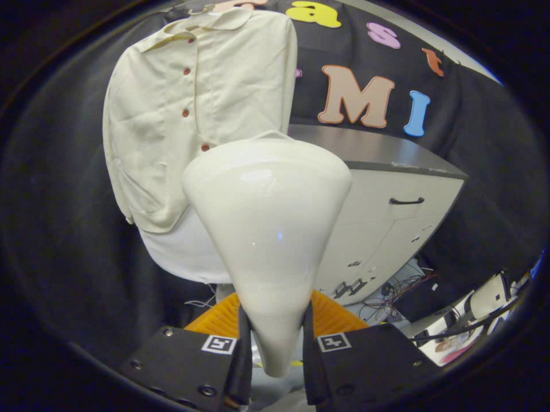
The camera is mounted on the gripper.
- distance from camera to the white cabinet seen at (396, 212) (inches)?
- 13.8 in
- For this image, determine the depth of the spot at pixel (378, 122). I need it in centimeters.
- 62.7 cm
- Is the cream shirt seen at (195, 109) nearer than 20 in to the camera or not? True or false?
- True
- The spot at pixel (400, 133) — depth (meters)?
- 0.664 m
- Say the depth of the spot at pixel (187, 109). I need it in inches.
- 9.5 in
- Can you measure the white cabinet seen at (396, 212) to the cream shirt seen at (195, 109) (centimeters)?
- 46.6 cm
